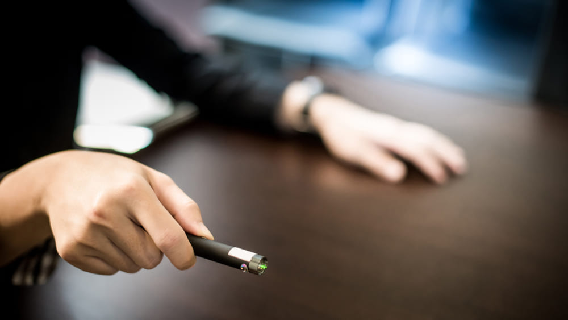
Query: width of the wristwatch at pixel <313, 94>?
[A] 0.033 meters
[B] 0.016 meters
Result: A
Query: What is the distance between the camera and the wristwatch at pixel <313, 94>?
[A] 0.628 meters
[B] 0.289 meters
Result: A
